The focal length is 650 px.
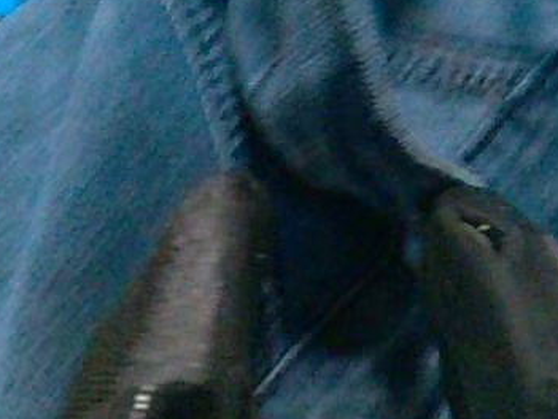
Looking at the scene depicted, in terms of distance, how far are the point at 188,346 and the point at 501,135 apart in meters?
0.08

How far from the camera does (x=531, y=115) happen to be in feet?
0.41

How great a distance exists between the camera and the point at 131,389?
0.199 ft

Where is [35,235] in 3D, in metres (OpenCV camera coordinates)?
(-0.039, 0.004, 0.102)

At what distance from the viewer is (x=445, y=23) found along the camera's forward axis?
131mm

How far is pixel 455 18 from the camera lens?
0.13m

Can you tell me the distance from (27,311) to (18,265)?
11 millimetres

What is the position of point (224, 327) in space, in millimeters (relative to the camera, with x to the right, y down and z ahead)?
(-6, 12, 66)

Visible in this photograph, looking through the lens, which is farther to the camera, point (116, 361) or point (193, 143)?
point (193, 143)

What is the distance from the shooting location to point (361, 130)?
3.65 inches

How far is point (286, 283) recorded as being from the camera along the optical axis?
0.363 feet

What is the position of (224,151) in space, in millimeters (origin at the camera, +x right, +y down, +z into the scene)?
(-9, -10, 109)

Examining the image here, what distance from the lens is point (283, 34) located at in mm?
97

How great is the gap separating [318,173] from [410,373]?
1.41 inches

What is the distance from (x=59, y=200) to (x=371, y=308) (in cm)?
5.5

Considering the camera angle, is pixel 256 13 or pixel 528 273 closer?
pixel 528 273

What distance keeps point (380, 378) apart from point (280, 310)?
0.02 metres

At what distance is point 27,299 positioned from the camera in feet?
0.32

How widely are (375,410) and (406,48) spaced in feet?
0.23

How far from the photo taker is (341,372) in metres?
0.11
